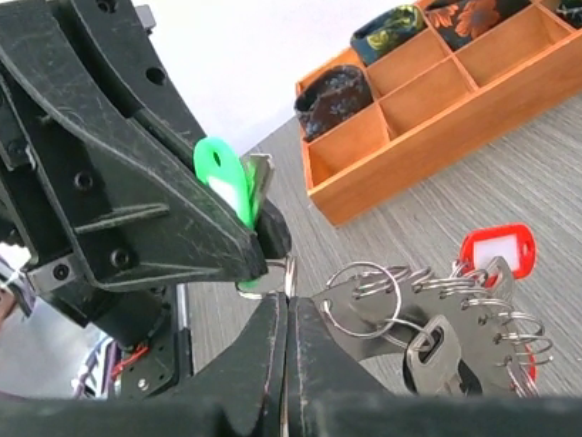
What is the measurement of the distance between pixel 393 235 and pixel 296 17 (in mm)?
419

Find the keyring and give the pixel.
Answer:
[438, 319]

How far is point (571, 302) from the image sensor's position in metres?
0.340

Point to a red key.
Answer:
(497, 249)

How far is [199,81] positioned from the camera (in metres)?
0.793

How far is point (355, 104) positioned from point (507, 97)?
0.495 feet

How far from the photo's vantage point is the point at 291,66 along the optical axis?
805mm

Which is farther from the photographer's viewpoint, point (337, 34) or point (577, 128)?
point (337, 34)

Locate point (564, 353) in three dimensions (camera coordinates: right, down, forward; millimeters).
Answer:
(160, 79, 320)

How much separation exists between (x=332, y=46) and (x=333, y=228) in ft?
1.191

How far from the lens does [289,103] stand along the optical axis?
83.1 centimetres

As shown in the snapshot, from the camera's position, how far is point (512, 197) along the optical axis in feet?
1.411

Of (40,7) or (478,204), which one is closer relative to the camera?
(40,7)

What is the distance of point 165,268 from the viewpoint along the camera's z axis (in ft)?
0.612

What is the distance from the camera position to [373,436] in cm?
3.3

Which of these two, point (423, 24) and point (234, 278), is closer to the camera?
point (234, 278)

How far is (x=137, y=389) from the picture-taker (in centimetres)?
53.0

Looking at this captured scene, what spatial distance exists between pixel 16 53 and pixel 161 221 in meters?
0.069

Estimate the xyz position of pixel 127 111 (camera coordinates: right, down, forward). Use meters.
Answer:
(-0.055, -0.036, 0.188)
